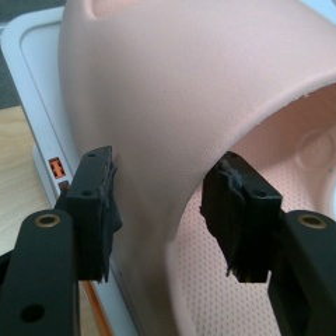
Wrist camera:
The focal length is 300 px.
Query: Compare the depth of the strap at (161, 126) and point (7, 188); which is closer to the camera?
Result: the strap at (161, 126)
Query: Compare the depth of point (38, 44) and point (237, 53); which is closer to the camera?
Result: point (237, 53)
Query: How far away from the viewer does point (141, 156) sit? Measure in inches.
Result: roughly 3.7 inches
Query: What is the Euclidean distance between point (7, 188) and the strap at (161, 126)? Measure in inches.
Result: roughly 9.6 inches
